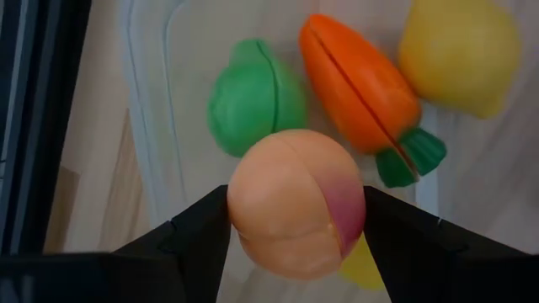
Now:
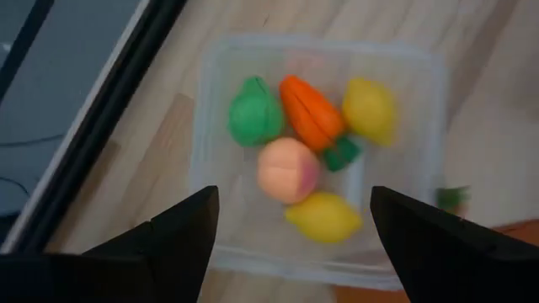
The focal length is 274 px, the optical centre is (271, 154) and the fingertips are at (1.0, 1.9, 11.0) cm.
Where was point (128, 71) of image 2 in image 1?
[44, 68]
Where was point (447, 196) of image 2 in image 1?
out of view
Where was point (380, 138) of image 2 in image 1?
[475, 105]
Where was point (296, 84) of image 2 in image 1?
[325, 28]
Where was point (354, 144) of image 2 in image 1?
[435, 137]
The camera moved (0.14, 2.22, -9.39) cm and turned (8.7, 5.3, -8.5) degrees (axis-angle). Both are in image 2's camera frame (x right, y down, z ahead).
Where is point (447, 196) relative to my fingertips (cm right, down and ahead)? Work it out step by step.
Match in image 1: out of view, so can't triangulate
Depth: about 24.1 cm
Right of the camera: about 15.7 cm
Down from the camera: about 3.8 cm
Offset = (right, down, depth) - fingertips = (15.7, 3.8, 24.1) - (1.0, 1.9, 11.0) = (14.7, 1.9, 13.1) cm
Would the fingertips close on that exact spot? no
